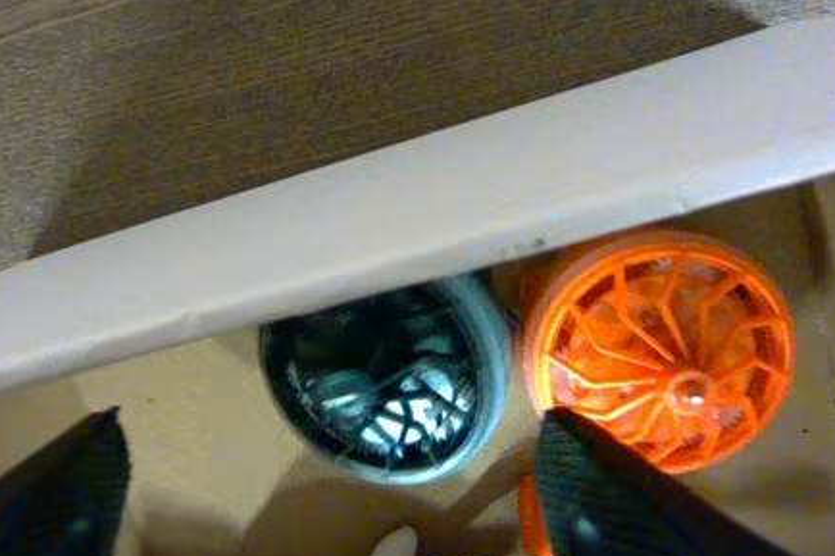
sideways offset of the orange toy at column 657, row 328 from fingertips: 6.3 cm to the right.
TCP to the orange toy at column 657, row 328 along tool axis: 2.9 cm.
